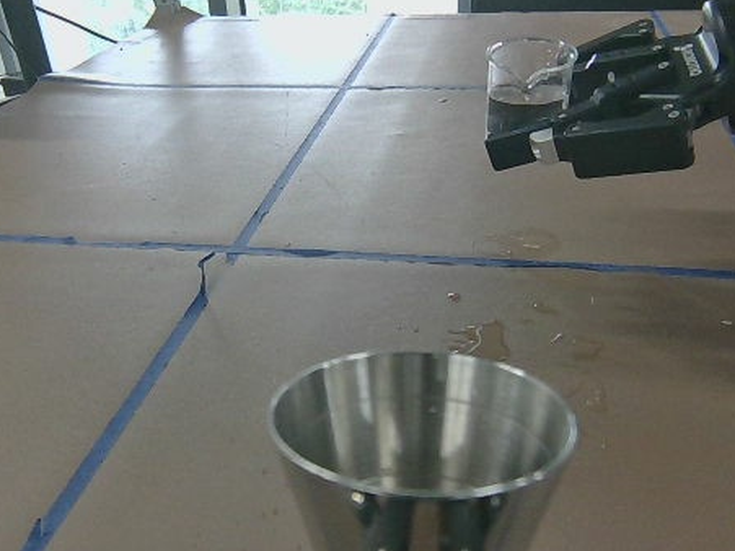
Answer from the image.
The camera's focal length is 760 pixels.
**Question:** Camera distance of the surface at column 603, row 458 in cm? Leave out the unit.
**Answer:** 36.2

**Question:** need distance the cup @ column 528, row 82 to the surface at column 437, row 48
Report lengths in cm. Leave out the unit.
**Answer:** 66.3

**Question:** Compute the depth of the surface at column 52, row 103 in camera coordinates. Report lengths in cm. Leave out the unit.
**Answer:** 88.9

**Question:** which one closer to camera, the surface at column 437, row 48 or the cup @ column 528, row 82?
**Answer:** cup @ column 528, row 82

**Question:** What is the depth value of the surface at column 476, row 170 in cm? Leave out the unit.
**Answer:** 66.6

**Question:** What is the depth value of the surface at column 624, row 211 in cm? Leave out the unit.
**Answer:** 58.4

